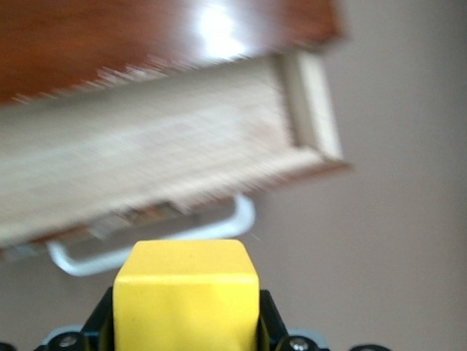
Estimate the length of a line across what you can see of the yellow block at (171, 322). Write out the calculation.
Physical size ≈ 4.9 cm
Edge pixels: (114, 322), (256, 322)
Size in the image = 256 - 114 = 142 px
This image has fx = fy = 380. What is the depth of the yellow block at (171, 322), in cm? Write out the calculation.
Depth = focal length · physical size / size in the image = 380 · 4.9 / 142 = 13.1 cm
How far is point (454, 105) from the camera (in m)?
0.541
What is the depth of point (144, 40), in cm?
26.2
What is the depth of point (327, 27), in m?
0.279
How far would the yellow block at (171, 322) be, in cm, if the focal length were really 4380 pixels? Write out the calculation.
Depth = focal length · physical size / size in the image = 4380 · 4.9 / 142 = 151.1 cm
